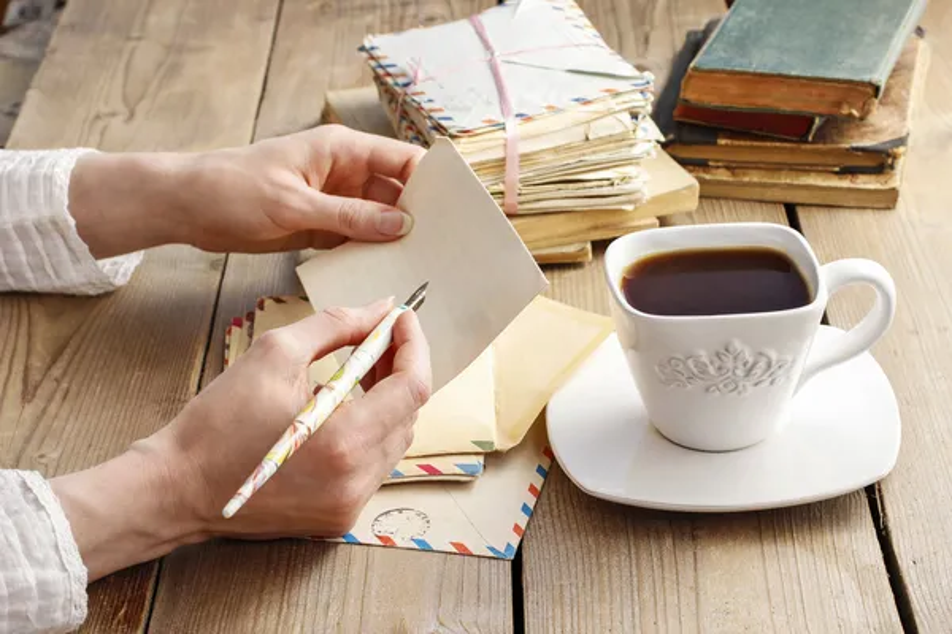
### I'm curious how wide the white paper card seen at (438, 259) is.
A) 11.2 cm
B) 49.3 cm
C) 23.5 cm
A) 11.2 cm

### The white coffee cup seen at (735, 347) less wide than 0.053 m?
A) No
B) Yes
A) No

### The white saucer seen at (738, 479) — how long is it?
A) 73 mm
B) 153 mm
B) 153 mm

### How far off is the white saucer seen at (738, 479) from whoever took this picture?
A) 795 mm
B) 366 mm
A) 795 mm

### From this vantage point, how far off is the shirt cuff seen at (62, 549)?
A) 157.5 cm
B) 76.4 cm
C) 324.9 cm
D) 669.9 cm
B) 76.4 cm

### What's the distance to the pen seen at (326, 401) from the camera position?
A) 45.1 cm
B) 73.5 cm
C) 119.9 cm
B) 73.5 cm

